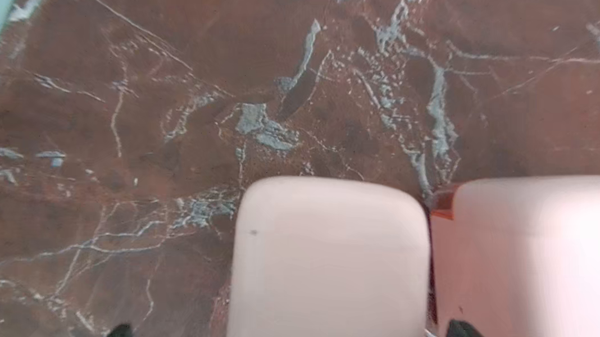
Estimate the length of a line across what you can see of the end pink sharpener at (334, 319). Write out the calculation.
Physical size ≈ 5.2 cm
Endpoints: (227, 311), (426, 326)
Size in the image = sqrt((426 - 227)^2 + (326 - 311)^2) = 200 px
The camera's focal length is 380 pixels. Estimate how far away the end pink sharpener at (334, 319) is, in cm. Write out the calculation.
Distance = focal length * physical size / size in the image = 380 * 5.2 / 200 = 9.9 cm
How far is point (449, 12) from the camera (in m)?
0.192
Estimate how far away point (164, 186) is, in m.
0.179
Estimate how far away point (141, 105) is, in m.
0.185
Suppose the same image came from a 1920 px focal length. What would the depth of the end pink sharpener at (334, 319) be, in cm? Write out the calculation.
Distance = focal length * physical size / size in the image = 1920 * 5.2 / 200 = 49.9 cm
